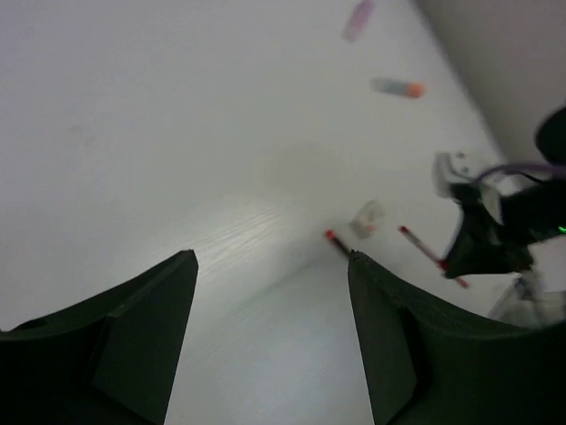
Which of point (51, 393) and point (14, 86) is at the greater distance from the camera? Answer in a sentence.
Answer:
Point (14, 86) is further.
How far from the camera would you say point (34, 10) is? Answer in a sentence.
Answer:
I'd say 37.9 centimeters.
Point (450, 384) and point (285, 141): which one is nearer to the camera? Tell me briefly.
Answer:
point (450, 384)
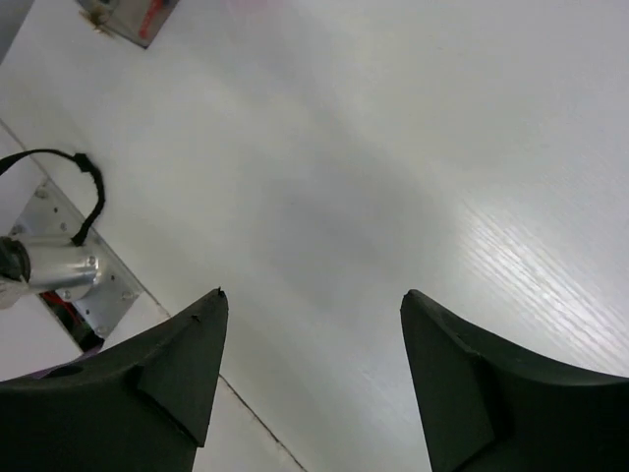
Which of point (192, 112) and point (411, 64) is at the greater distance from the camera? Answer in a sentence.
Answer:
Point (192, 112) is further.
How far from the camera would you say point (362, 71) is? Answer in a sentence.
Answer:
I'd say 36.7 centimeters.
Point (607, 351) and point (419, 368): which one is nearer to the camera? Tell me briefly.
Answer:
point (419, 368)
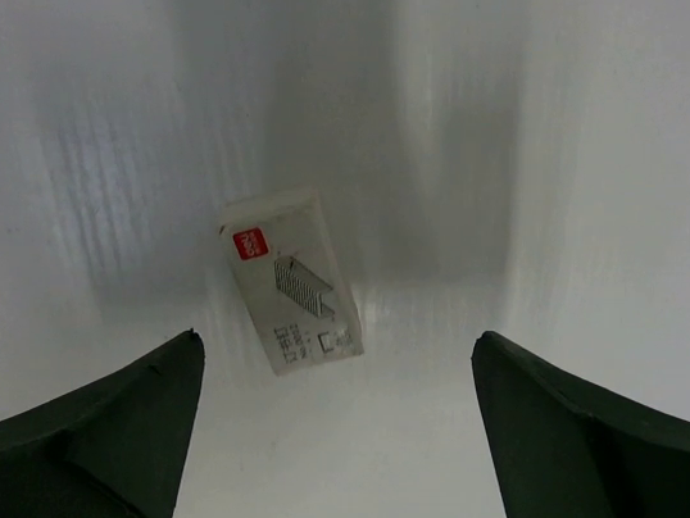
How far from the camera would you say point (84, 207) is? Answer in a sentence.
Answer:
I'd say 15.2 centimeters.
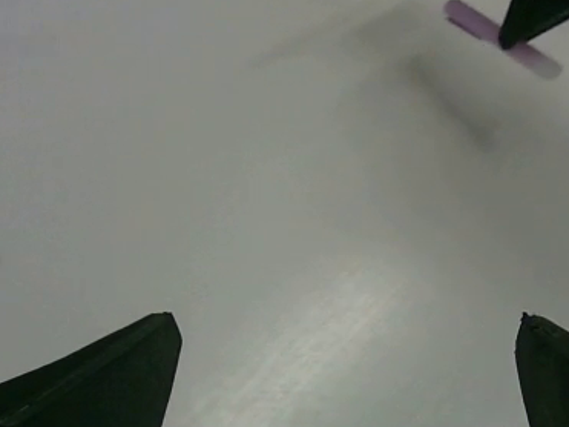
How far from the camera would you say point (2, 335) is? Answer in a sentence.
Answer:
I'd say 38.6 centimeters.
